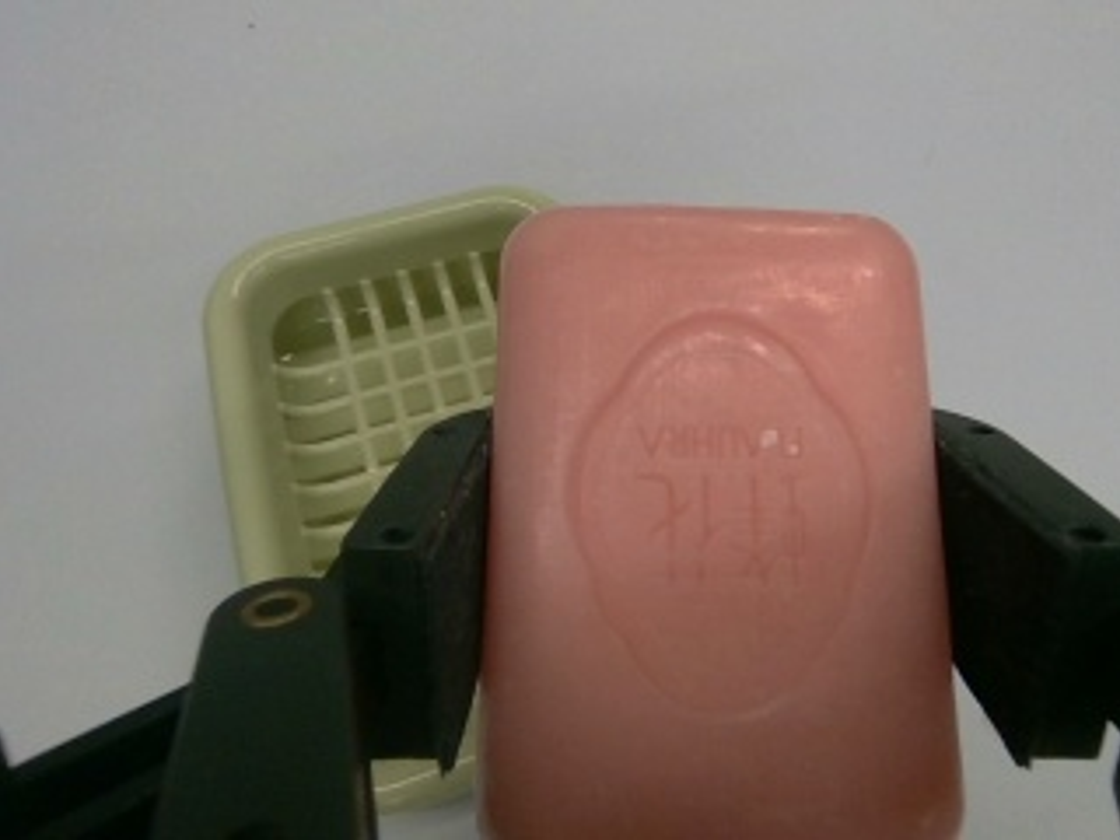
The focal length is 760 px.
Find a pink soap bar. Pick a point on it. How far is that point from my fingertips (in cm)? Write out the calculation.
Where the fingertips would meet: pixel (688, 470), depth ~ 11.4 cm
Pink soap bar: pixel (719, 663), depth ~ 7.3 cm
Ahead = object depth - fingertip depth = 7.3 - 11.4 = -4.1 cm
Right of the fingertips ~ 0.0 cm
Down from the fingertips ~ 1.6 cm
Straight-line distance = sqrt(ahead**2 + right**2 + down**2) = sqrt((-4.1)**2 + 0.0**2 + 1.6**2) = 4.4 cm
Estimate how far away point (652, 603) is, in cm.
7.3
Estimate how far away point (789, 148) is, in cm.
22.5
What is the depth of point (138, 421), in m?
0.182
